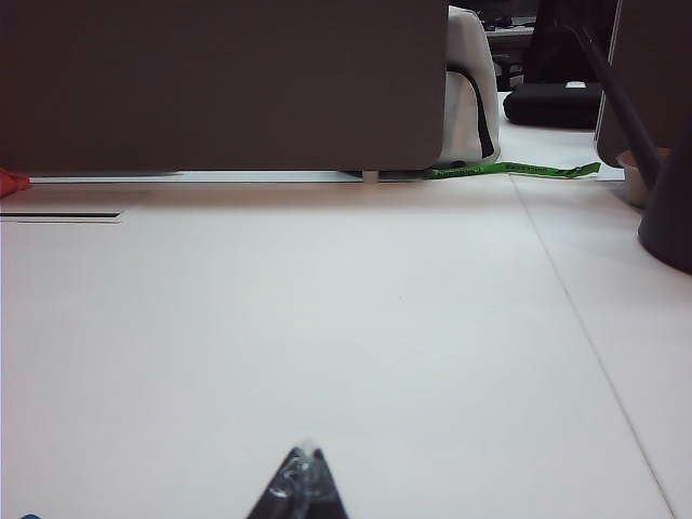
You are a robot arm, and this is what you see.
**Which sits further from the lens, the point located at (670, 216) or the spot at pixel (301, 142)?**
The spot at pixel (301, 142).

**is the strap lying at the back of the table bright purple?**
no, the strap at the back of the table is green.

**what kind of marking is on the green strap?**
dark printed lettering

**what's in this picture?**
a mostly empty white tabletop with a big dark panel across the back, a green strap, a white object with a black strip, and some dark items on the right.

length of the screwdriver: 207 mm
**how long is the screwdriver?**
207 mm

